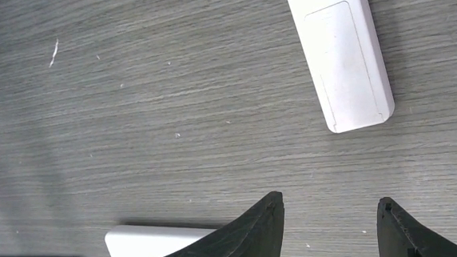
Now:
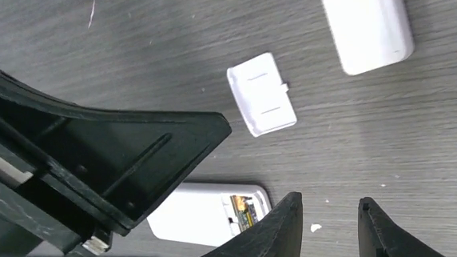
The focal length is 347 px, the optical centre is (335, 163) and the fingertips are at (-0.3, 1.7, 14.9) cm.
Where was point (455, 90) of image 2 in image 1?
[434, 146]
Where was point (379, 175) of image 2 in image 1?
[361, 222]
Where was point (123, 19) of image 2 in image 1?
[91, 61]
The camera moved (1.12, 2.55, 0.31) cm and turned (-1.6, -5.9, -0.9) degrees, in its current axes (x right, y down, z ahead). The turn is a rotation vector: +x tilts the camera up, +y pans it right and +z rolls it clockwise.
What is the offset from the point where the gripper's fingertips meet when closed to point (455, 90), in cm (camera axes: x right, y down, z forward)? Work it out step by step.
Match in image 1: (434, 146)
Lens distortion: small
Corrected for the turn = (434, 146) rotated by (1.6, 5.9, 0.9) degrees = (475, 137)
Shift in y = 137 - 90 = 47 px
Pixels from centre = 137 - 163 = -26 px
Depth = (focal length × move down - pixels from centre × move ahead) / shift = (347 × 2.55 - (-26) × 0.31) / 47 = (884.85 - (-8.06)) / 47 = 892.91 / 47 = 19.0 cm
Right of the camera = (x - centre x) × depth / focal length = (455 - 335) × 19.0 / 347 = 6.6 cm
Down from the camera = (y - centre y) × depth / focal length = (90 - 163) × 19.0 / 347 = -4.0 cm
Offset = (right, down, depth) - fingertips = (6.6, -4.0, 19.0) - (-0.3, 1.7, 14.9) = (6.9, -5.7, 4.1) cm
Between the fingers? no
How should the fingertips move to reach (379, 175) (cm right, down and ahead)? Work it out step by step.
Match in image 1: (361, 222)
Lens distortion: small
Corrected for the turn = (361, 222) rotated by (1.6, 5.9, 0.9) degrees = (396, 213)
Shift in y = 213 - 175 = 38 px
Pixels from centre = 213 - 163 = 50 px
Depth = (focal length × move down - pixels from centre × move ahead) / shift = (347 × 2.55 - 50 × 0.31) / 38 = (884.85 - 15.5) / 38 = 869.35 / 38 = 22.9 cm
Right of the camera = (x - centre x) × depth / focal length = (379 - 335) × 22.9 / 347 = 2.9 cm
Down from the camera = (y - centre y) × depth / focal length = (175 - 163) × 22.9 / 347 = 0.8 cm
Offset = (right, down, depth) - fingertips = (2.9, 0.8, 22.9) - (-0.3, 1.7, 14.9) = (3.2, -0.9, 8.0) cm
Between the fingers? no
